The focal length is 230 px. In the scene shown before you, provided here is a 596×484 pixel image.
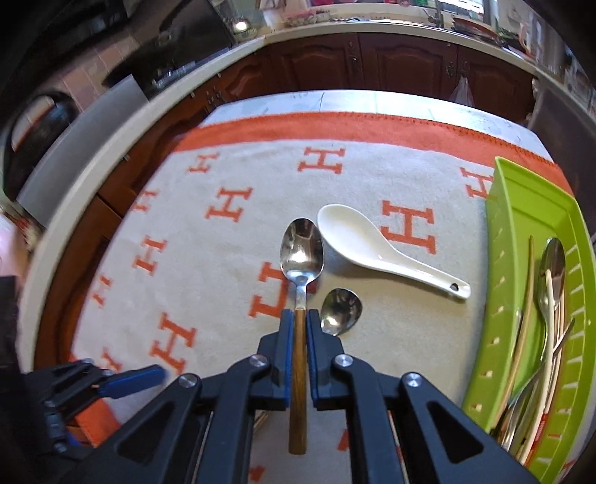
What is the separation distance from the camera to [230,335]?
0.158 metres

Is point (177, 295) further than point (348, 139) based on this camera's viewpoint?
No

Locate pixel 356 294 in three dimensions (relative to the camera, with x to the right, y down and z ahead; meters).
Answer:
(0.040, 0.027, 0.152)

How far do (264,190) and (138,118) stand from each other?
0.342m

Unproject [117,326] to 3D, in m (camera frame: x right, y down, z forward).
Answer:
(-0.206, 0.080, 0.187)

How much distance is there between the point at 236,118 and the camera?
342 mm

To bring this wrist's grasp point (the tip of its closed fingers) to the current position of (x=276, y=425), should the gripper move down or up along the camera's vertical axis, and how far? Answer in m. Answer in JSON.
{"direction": "down", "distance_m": 0.076}

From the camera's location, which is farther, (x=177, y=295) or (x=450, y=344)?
(x=177, y=295)

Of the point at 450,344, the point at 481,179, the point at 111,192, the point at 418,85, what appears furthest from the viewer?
the point at 418,85

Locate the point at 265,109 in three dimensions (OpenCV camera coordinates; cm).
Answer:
(-5.8, -25.4, 33.3)

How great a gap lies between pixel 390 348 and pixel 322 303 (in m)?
0.056

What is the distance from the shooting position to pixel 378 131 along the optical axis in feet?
0.765

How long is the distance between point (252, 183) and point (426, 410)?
9.39 inches

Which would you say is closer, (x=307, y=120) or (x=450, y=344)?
(x=450, y=344)

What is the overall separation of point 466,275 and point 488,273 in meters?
0.020

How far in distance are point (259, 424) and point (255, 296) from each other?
0.314 feet

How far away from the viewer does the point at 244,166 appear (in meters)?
0.251

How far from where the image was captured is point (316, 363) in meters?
0.078

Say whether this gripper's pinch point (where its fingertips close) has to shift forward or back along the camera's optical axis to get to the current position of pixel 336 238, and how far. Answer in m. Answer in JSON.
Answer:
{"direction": "forward", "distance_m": 0.026}

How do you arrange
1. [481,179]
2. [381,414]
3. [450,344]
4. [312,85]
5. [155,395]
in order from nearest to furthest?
1. [381,414]
2. [450,344]
3. [155,395]
4. [481,179]
5. [312,85]

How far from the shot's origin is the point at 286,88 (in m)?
0.764

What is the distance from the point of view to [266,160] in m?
0.247

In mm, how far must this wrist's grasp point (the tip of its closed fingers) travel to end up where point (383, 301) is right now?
59

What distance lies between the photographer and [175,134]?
0.411 meters

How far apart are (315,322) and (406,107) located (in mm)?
335

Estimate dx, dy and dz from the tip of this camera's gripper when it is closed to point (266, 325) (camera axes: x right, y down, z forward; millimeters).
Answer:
(-25, 13, 27)

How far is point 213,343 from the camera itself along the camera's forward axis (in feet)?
0.518
